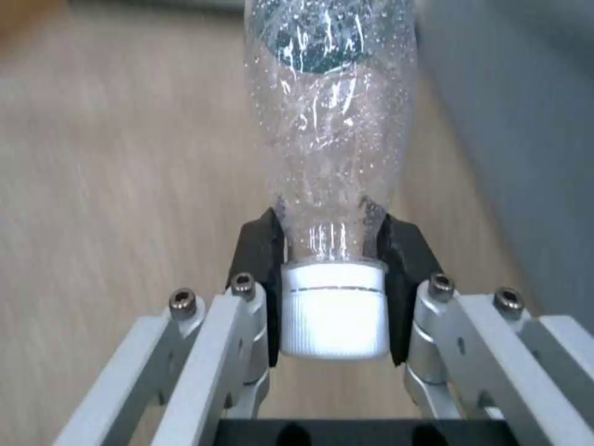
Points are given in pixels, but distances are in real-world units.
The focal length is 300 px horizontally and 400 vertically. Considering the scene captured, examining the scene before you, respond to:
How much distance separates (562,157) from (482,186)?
0.388 ft

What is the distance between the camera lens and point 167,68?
19.74 inches

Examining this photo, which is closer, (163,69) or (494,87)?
(494,87)

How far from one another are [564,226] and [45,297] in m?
0.482

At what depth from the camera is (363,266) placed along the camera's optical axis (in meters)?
0.097

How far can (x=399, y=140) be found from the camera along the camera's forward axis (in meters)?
0.106

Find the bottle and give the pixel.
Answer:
(331, 124)

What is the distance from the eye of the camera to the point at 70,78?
1.501ft

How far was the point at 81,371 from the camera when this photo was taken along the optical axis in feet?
0.781

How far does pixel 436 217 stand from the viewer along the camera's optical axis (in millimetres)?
372

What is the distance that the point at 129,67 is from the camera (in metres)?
0.492

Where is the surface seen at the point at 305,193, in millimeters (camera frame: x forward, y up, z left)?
(102, 8, -3)

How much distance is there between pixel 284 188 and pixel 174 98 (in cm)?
41.7

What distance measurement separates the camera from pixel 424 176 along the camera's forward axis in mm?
412

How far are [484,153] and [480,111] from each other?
0.153 ft

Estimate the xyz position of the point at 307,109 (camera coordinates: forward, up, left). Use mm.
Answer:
(98, 28, -4)

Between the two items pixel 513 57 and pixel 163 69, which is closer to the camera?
pixel 513 57

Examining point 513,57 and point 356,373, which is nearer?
point 356,373
